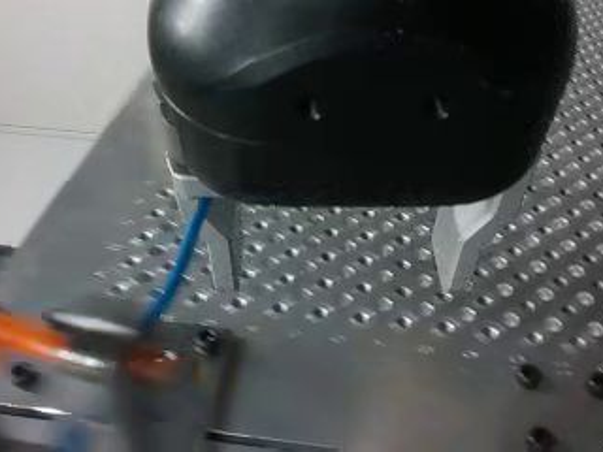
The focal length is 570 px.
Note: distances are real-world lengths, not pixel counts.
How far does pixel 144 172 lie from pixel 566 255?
250 mm

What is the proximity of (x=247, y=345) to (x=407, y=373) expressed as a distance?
7.2 cm

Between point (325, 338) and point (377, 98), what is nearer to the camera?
point (377, 98)

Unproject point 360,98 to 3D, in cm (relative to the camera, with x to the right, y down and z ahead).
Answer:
(0.9, -1.8, 8.4)

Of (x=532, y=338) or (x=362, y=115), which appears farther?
(x=532, y=338)

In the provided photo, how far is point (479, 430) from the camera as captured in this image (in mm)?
230

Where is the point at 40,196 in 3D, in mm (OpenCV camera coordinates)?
(-654, -73, 1435)

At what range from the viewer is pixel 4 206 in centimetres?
140.1

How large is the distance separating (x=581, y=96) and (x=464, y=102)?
42.8 cm

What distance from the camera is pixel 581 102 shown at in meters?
0.451

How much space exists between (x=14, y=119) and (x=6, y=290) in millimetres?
1524

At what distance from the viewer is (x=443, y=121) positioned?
0.088 meters

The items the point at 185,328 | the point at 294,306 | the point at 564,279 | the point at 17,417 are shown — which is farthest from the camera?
the point at 564,279

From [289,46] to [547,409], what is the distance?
0.706 ft

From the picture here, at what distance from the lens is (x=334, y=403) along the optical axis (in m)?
0.236

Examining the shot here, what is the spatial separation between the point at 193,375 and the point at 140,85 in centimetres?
27.7

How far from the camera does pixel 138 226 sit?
0.317 meters

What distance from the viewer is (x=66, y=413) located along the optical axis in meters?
0.227

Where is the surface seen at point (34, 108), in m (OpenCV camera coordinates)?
(-0.731, -0.323, 1.577)

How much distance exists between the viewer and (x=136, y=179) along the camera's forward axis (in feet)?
1.152

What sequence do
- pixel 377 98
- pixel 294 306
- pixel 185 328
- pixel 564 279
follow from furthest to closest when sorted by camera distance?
pixel 564 279
pixel 294 306
pixel 185 328
pixel 377 98

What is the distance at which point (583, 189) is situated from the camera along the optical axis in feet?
1.188

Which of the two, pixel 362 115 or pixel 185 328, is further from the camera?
pixel 185 328
